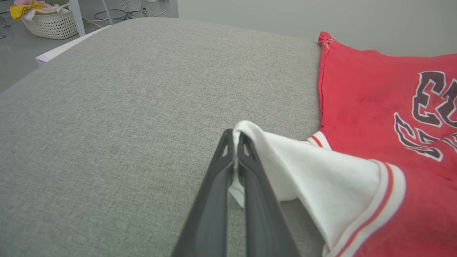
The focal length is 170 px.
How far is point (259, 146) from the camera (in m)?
0.101
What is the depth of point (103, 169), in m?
0.139
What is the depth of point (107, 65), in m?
0.229
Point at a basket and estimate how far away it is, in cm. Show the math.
Location: (53, 25)
Endpoints: (46, 13), (53, 38)
Size in pixels = √((53 - 46)² + (38 - 13)²) = 26 px
Physical size ≈ 13.0 cm
Depth = focal length × physical size / size in pixels = 170 × 13.0 / 26 = 85.0 cm
